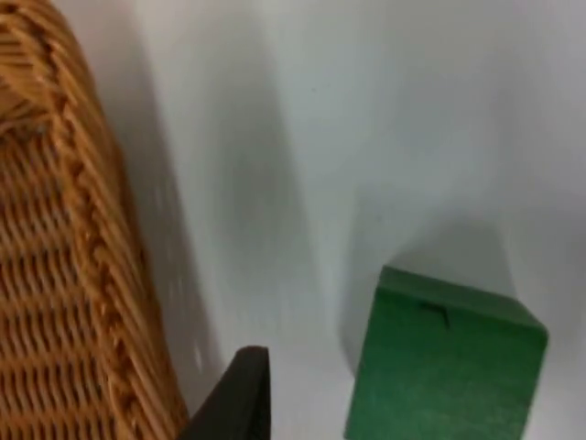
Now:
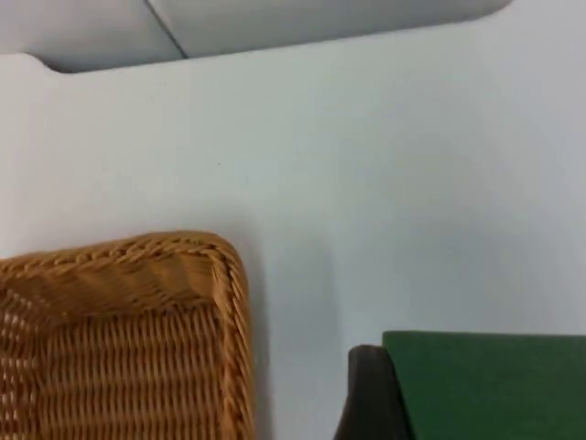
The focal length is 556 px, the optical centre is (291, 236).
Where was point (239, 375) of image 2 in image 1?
[100, 245]
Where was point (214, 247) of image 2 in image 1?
[15, 8]
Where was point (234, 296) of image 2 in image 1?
[67, 101]
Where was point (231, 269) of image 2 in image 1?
[53, 49]
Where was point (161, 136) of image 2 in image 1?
out of view
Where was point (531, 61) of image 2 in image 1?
out of view
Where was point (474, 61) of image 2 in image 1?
out of view
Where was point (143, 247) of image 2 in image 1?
out of view
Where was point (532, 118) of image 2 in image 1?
out of view
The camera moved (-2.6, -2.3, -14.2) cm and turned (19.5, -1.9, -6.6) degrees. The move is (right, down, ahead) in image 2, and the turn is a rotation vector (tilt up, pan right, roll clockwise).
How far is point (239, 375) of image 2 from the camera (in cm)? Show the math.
Match in image 1: (100, 245)
Lens distortion: small
Corrected for the turn = (100, 245) rotated by (-19.5, 1.9, 6.6) degrees = (99, 418)
Disparity in x = 99 - 239 = -140 px
Pixels from centre = 99 - 291 = -192 px
Depth = (focal length · move right - pixels from centre · move ahead) / disparity = (556 · (-2.6) - (-192) · (-14.2)) / (-140) = (-1445.6 - 2726.4) / (-140) = -4172 / (-140) = 29.8 cm
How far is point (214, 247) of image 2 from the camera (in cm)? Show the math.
Match in image 1: (15, 8)
Lens distortion: small
Corrected for the turn = (15, 8) rotated by (-19.5, 1.9, 6.6) degrees = (74, 185)
Disparity in x = 74 - 214 = -140 px
Pixels from centre = 74 - 291 = -217 px
Depth = (focal length · move right - pixels from centre · move ahead) / disparity = (556 · (-2.6) - (-217) · (-14.2)) / (-140) = (-1445.6 - 3081.4) / (-140) = -4527 / (-140) = 32.3 cm
